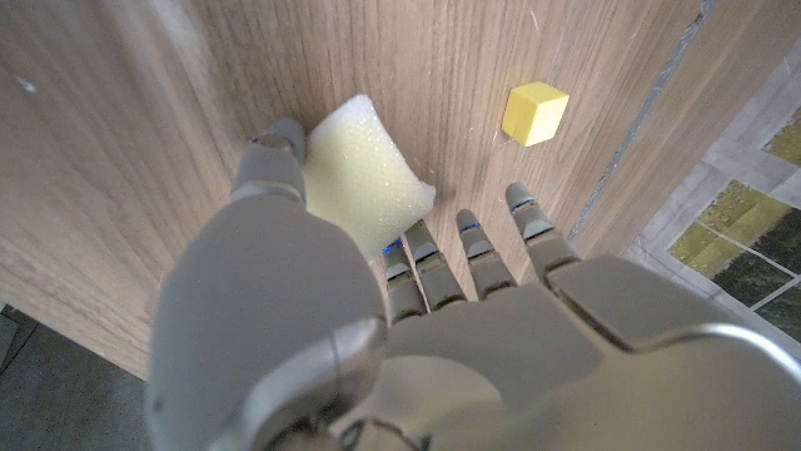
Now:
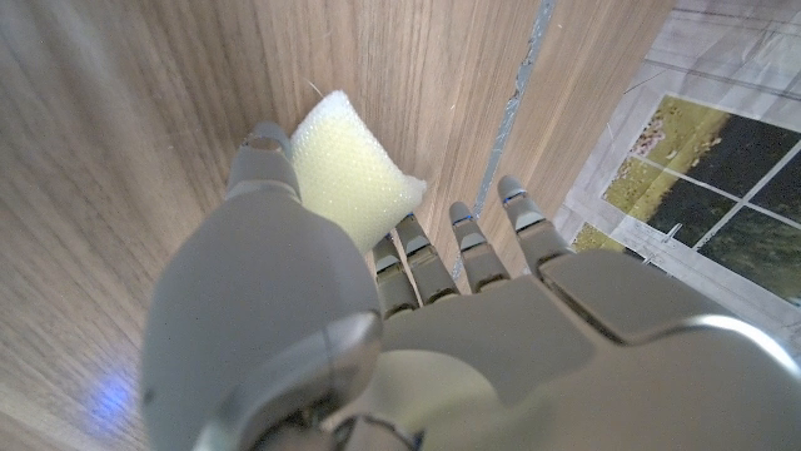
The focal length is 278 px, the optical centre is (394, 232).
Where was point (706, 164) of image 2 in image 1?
out of view
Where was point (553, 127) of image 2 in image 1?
[721, 61]
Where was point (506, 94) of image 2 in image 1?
[685, 22]
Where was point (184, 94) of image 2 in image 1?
[450, 31]
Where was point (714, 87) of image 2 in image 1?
out of view
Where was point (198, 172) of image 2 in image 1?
[436, 102]
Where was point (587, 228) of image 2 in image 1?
[735, 186]
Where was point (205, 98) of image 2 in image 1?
[461, 34]
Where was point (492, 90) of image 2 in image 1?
[673, 18]
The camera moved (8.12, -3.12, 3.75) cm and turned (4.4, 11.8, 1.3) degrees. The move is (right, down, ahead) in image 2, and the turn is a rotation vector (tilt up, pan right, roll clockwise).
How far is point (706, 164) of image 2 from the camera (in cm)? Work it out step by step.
In image 1: out of view, so can't triangulate
Depth by eye: about 34.3 cm
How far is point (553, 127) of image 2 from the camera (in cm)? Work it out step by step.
In image 1: (721, 61)
Lens distortion: small, but non-square pixels can throw off triangulation
Depth by eye: about 32.2 cm
